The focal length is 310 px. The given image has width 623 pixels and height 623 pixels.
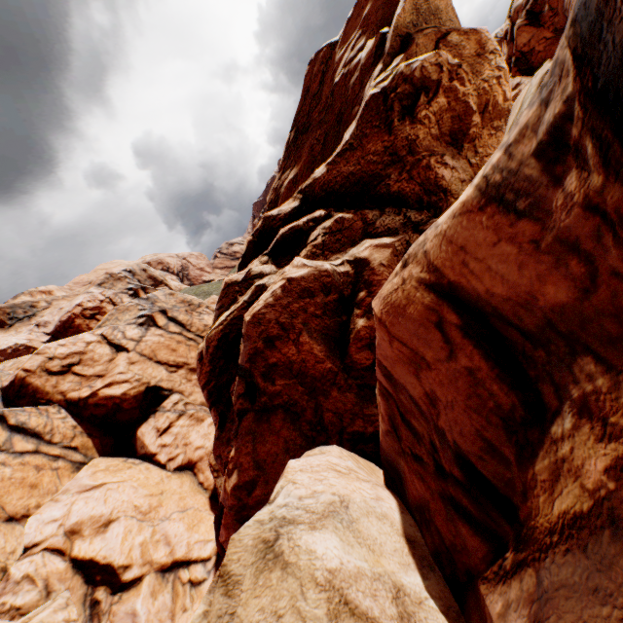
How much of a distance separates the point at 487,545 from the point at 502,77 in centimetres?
1523

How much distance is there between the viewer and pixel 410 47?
42.0 feet

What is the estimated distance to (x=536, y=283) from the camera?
3.64 m

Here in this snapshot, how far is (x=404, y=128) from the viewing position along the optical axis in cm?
1166

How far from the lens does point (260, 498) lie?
29.1ft

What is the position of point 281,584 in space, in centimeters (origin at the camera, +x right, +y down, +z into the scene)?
(-37, 342, 391)

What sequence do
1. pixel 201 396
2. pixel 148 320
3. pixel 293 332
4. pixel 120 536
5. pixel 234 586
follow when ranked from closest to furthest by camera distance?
pixel 234 586
pixel 293 332
pixel 120 536
pixel 201 396
pixel 148 320

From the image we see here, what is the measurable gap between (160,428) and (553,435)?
958 inches

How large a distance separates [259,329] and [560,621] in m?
7.53

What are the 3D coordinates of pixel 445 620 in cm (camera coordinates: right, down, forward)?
(181, 417, 421)

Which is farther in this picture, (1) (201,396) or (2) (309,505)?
(1) (201,396)

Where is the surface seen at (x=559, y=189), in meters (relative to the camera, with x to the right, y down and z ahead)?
(2.71, -1.34, 3.40)

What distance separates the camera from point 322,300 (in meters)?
9.34

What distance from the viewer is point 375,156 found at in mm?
12133

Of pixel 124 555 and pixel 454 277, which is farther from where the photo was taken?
pixel 124 555

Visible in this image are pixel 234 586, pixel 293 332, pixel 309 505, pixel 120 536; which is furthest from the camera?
pixel 120 536

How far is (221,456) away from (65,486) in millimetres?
12383

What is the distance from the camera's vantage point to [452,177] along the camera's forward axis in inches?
473

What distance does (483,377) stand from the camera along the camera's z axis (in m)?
4.24

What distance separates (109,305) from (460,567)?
77.1 meters

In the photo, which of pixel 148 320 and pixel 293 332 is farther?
pixel 148 320

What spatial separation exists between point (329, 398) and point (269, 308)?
3.21 m

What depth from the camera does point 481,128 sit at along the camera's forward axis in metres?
12.7
